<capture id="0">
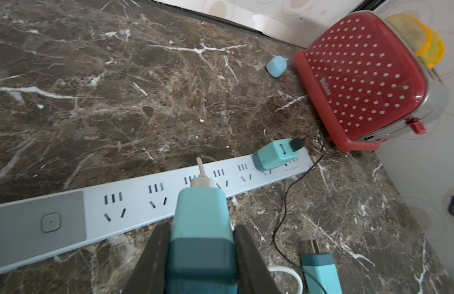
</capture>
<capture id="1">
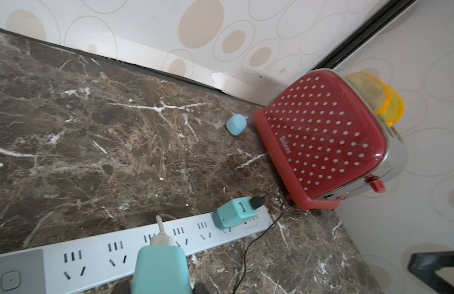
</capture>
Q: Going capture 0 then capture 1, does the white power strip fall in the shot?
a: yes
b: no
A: a
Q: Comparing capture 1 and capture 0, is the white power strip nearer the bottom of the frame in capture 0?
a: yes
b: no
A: b
